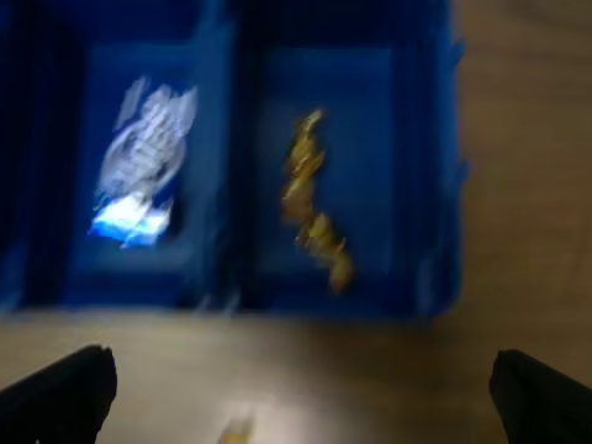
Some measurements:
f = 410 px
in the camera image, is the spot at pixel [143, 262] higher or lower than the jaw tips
higher

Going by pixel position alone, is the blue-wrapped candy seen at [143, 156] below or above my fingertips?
above

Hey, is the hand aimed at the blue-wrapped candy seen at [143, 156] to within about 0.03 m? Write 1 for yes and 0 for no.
0

